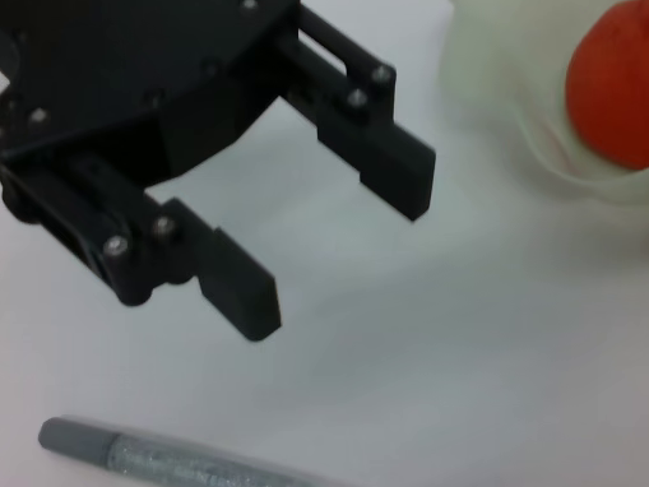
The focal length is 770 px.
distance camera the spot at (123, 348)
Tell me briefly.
The camera sees the spot at (123, 348) at a depth of 32.9 centimeters.
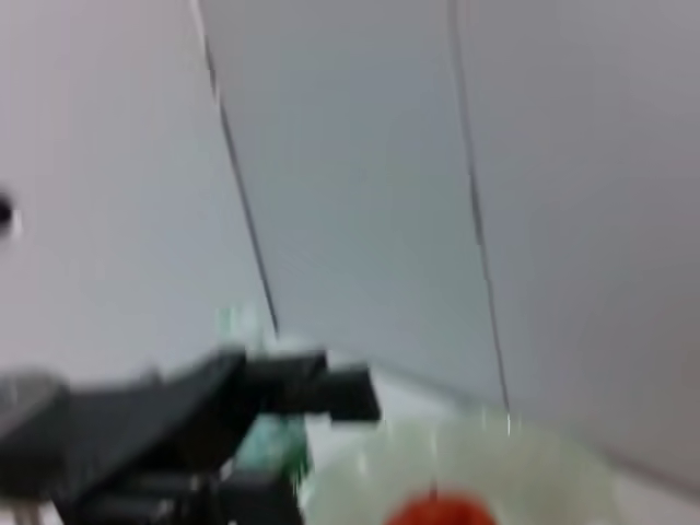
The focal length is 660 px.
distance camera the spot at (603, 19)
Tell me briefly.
The camera sees the spot at (603, 19) at a depth of 41.2 centimeters.
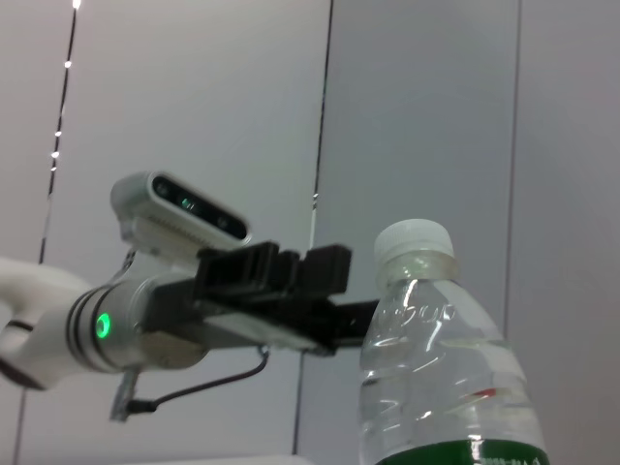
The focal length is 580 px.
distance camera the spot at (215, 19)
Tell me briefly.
The camera sees the spot at (215, 19) at a depth of 91.7 centimeters.
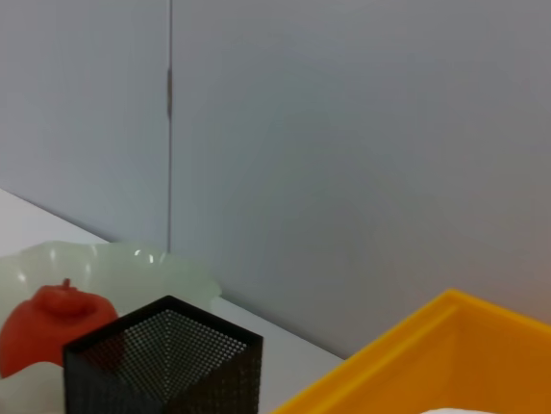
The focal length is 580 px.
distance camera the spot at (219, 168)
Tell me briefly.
The camera sees the spot at (219, 168) at a depth of 56.0 centimeters.
